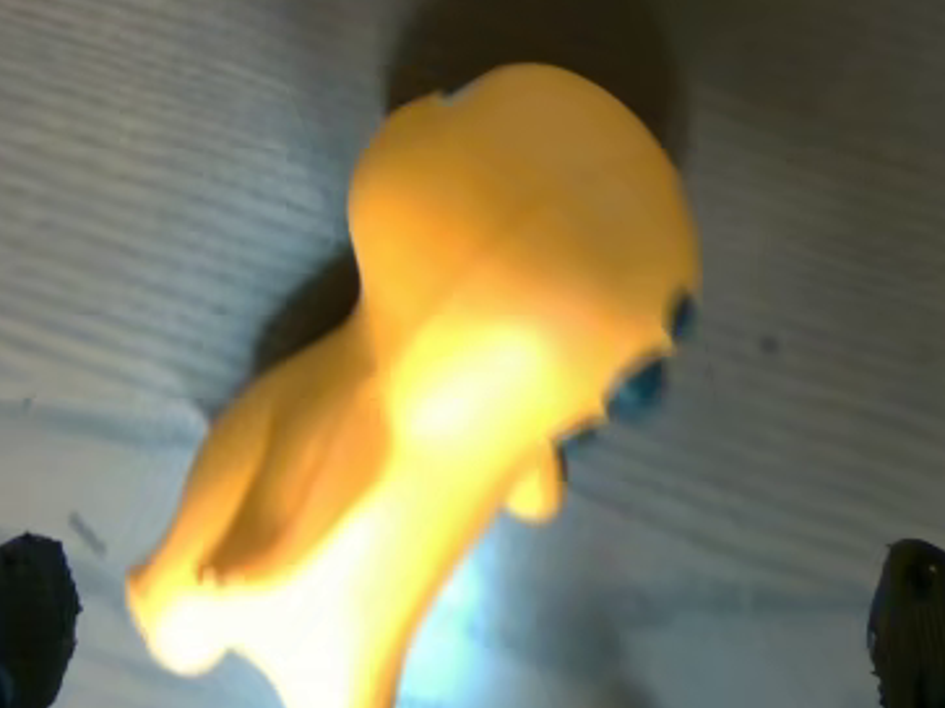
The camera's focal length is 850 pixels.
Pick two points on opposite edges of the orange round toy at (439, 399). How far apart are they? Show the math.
Physical size ≈ 13.3 cm
Edges: (278, 691), (608, 94)
Apparent size = √((608 − 278)² + (691 − 94)²) = 682 px
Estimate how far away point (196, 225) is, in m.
0.20
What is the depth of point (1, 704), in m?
0.09
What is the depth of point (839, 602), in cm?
22.4
